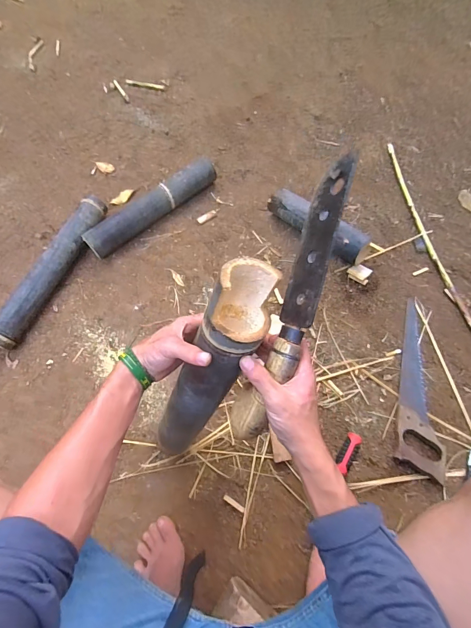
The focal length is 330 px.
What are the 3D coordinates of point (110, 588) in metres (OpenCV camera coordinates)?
(-0.155, 0.339, 0.412)

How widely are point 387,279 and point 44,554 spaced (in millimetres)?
901

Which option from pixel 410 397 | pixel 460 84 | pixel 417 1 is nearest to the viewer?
pixel 410 397

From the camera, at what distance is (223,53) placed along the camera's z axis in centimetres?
150.6

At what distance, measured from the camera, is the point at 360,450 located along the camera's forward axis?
70.6cm

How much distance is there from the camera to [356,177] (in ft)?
3.612

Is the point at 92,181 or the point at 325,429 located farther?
the point at 92,181

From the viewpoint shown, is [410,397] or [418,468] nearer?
[418,468]

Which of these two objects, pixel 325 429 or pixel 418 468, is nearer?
pixel 418 468

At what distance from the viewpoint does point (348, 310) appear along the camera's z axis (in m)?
0.878

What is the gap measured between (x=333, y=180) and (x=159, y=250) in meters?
0.695

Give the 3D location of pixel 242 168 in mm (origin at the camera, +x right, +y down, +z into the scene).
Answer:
(25, -500, 1148)

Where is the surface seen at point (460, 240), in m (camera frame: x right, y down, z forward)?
(0.638, -0.207, 0.944)

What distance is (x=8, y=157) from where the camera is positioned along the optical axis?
4.006 feet

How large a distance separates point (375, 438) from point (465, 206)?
78.0 centimetres

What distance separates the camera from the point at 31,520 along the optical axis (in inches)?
12.52

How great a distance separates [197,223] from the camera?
104.2 centimetres

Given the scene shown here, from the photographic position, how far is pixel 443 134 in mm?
1184

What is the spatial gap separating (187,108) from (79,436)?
1.340m

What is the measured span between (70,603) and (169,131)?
1.337 meters

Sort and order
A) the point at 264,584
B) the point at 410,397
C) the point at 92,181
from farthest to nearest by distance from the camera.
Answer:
the point at 92,181 → the point at 410,397 → the point at 264,584

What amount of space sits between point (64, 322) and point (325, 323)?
70.3cm

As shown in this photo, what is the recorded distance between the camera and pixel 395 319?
842mm
